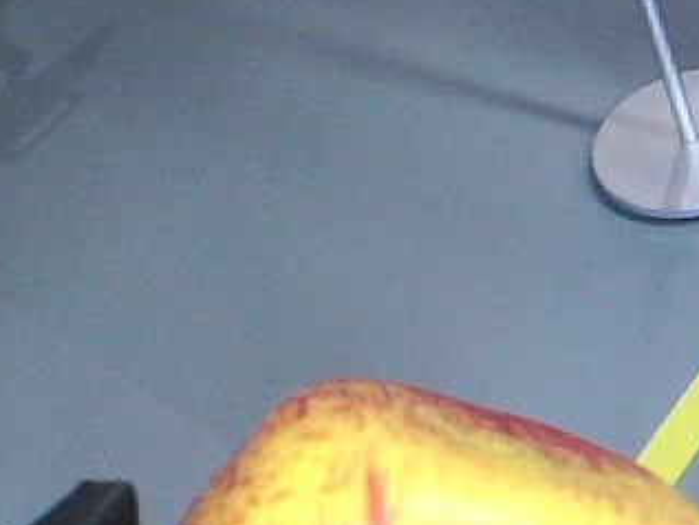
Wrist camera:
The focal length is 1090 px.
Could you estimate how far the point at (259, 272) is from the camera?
1.95 m.
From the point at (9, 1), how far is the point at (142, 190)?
1.34 m.
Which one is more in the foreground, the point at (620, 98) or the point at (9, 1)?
The point at (620, 98).
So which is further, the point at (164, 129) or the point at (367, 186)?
The point at (164, 129).
